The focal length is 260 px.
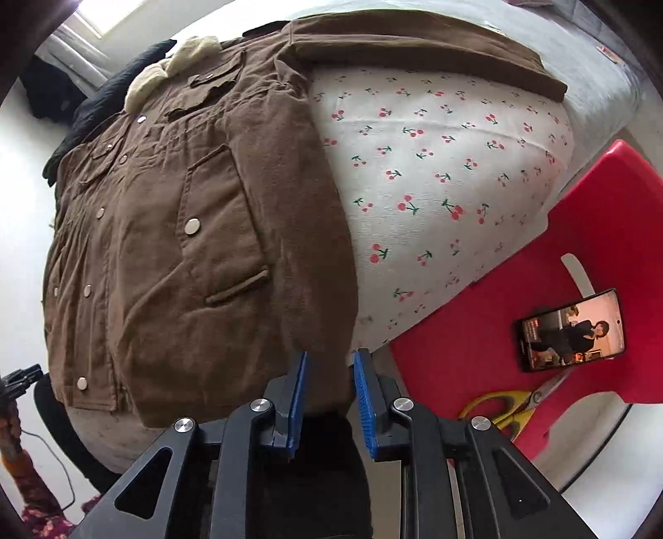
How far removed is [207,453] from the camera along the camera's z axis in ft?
0.211

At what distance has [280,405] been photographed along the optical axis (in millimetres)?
78

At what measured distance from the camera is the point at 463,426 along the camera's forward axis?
6.8 centimetres

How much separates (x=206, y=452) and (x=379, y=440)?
5.6 cm

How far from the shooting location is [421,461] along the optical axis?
2.11 inches

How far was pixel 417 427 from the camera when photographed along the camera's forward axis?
0.218 ft

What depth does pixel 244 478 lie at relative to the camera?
0.048 m

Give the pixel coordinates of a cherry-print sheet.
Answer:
(435,174)

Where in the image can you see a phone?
(572, 328)

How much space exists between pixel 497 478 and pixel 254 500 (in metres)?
0.063

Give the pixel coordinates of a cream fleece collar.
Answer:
(146, 83)

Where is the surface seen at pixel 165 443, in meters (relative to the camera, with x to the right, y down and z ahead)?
(-0.053, 0.049, 0.056)

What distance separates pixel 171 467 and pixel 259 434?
0.031m

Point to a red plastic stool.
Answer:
[539, 311]

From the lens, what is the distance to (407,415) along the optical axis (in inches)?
2.84

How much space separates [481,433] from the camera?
0.061 metres

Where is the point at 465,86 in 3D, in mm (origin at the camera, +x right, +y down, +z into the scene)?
(123, -187, 158)

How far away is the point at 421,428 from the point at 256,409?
5.2 cm
